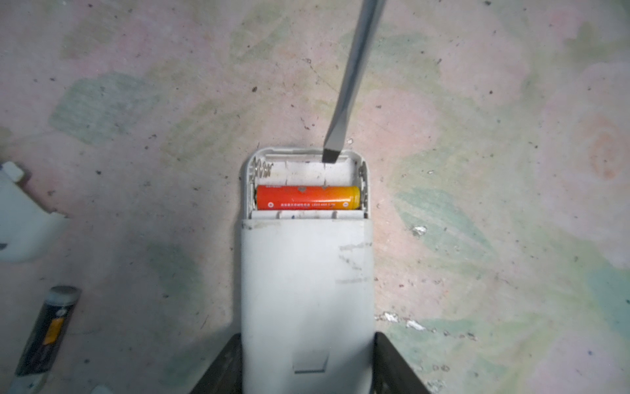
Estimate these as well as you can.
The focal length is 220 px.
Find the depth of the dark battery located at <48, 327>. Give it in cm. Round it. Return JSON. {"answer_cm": 9}
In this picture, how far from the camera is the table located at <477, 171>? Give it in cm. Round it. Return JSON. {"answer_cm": 11}
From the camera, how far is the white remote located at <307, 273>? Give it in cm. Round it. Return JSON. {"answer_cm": 9}
